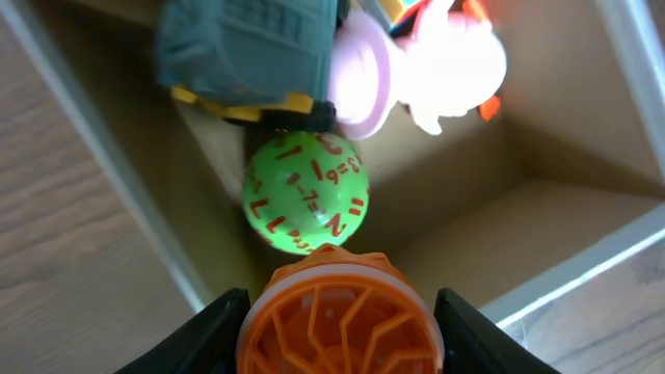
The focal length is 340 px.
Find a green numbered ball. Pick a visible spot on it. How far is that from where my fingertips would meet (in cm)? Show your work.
Where the fingertips would meet: pixel (332, 307), depth: about 9.5 cm
Green numbered ball: pixel (306, 192), depth: about 14.4 cm
Forward = object depth - fingertip depth = 14.4 - 9.5 = 4.9 cm
Right of the fingertips: about -1.2 cm
Down from the fingertips: about -3.2 cm
Total distance = sqrt(forward^2 + right^2 + down^2) = sqrt(4.9^2 + (-1.2)^2 + (-3.2)^2) = 6.0 cm
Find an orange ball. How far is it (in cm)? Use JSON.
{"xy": [333, 332], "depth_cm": 8.0}
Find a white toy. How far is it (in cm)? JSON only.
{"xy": [447, 62], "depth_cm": 16.4}
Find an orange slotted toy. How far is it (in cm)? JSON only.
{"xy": [330, 291], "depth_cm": 8.0}
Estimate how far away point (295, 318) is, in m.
0.080
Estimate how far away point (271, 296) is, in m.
0.080
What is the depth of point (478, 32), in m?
0.170
